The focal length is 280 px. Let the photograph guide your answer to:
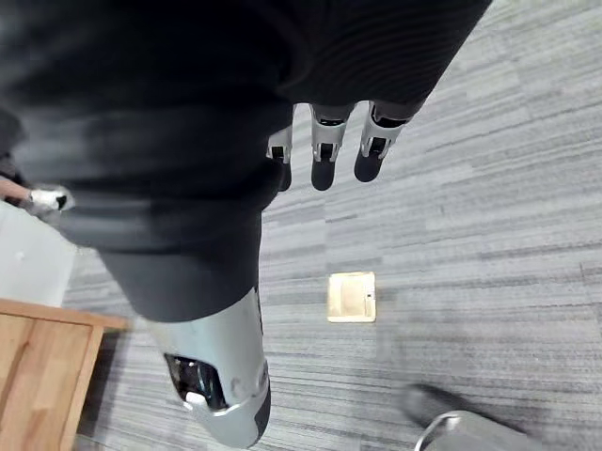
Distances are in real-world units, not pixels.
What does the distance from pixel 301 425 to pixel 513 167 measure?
71.1cm

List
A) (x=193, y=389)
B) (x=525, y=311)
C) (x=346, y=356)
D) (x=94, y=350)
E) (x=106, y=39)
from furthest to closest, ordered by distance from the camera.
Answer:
(x=94, y=350), (x=346, y=356), (x=525, y=311), (x=193, y=389), (x=106, y=39)

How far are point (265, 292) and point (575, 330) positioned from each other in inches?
25.00

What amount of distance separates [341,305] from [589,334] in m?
0.422

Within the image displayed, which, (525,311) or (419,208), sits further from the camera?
(419,208)

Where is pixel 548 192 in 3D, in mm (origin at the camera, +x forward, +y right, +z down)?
(548, 496, -84)

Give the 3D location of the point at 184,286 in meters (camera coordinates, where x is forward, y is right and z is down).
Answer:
(0.058, -0.022, 0.010)

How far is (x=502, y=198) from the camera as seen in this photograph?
0.581 m

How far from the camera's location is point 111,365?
1.061 meters

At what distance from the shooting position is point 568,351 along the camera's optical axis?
0.452m

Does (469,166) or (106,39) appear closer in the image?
(106,39)

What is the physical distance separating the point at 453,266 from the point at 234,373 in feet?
2.020

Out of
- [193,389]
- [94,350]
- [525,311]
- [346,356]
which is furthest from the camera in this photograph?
[94,350]

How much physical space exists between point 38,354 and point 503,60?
1.431 m

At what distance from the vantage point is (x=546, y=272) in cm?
50.4

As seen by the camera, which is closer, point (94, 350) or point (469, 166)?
point (469, 166)

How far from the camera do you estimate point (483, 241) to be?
568 mm

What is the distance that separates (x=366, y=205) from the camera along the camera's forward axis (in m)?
0.722

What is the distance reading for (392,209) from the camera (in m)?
0.684

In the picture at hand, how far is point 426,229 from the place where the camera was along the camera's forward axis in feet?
2.064

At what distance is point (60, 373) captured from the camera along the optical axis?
2.640 feet

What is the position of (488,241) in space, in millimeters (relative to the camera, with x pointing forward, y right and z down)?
(564, 388, 13)

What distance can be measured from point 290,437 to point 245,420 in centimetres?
68.1
